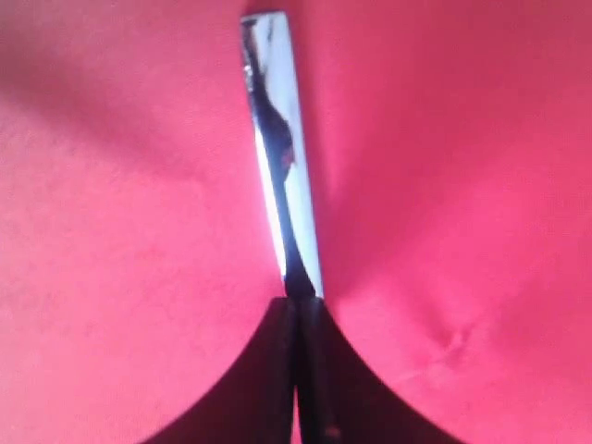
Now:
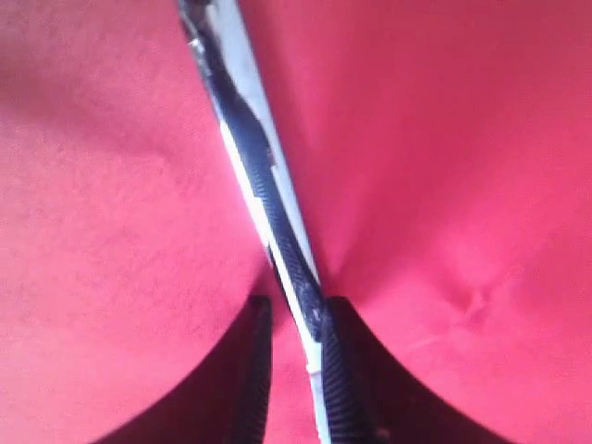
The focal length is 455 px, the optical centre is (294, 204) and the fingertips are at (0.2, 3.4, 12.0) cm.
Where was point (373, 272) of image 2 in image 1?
[366, 300]
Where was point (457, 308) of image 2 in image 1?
[438, 344]
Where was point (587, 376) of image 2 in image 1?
[551, 422]
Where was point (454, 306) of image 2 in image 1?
[435, 342]
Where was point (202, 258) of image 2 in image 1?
[219, 279]
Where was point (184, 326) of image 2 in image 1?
[192, 342]
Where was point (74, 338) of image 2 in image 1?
[90, 349]
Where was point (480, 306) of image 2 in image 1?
[459, 345]
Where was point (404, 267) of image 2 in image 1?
[394, 299]
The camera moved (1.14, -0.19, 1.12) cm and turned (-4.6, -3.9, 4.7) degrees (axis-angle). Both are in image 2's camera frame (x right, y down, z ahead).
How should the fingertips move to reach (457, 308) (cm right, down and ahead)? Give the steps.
Same point in image 1: (438, 344)
Lens distortion: small
Corrected for the turn = (438, 344) rotated by (4.6, 3.9, -4.7) degrees = (479, 294)
Parallax in x = 479 - 457 = 22 px
Pixels from centre = 479 - 294 = 185 px
Depth = (focal length * move right - pixels from centre * move ahead) / parallax = (455 * 1.14 - 185 * 1.12) / 22 = (518.7 - 207.2) / 22 = 311.5 / 22 = 14.2 cm
Right of the camera = (x - centre x) * depth / focal length = (457 - 294) * 14.2 / 455 = 5.1 cm
Down from the camera = (y - centre y) * depth / focal length = (308 - 204) * 14.2 / 455 = 3.2 cm
From the fingertips = (right, down, depth) - fingertips = (5.1, 3.2, 14.2) - (0.2, 3.4, 12.0) = (4.9, -0.2, 2.2) cm
Between the fingers? no
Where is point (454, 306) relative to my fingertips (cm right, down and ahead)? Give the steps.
Same point in image 1: (435, 342)
Lens distortion: small
Corrected for the turn = (435, 342) rotated by (4.6, 3.9, -4.7) degrees = (476, 293)
Parallax in x = 476 - 454 = 22 px
Pixels from centre = 476 - 294 = 182 px
Depth = (focal length * move right - pixels from centre * move ahead) / parallax = (455 * 1.14 - 182 * 1.12) / 22 = (518.7 - 203.84) / 22 = 314.86 / 22 = 14.3 cm
Right of the camera = (x - centre x) * depth / focal length = (454 - 294) * 14.3 / 455 = 5.0 cm
Down from the camera = (y - centre y) * depth / focal length = (306 - 204) * 14.3 / 455 = 3.2 cm
From the fingertips = (right, down, depth) - fingertips = (5.0, 3.2, 14.3) - (0.2, 3.4, 12.0) = (4.8, -0.2, 2.3) cm
Between the fingers? no
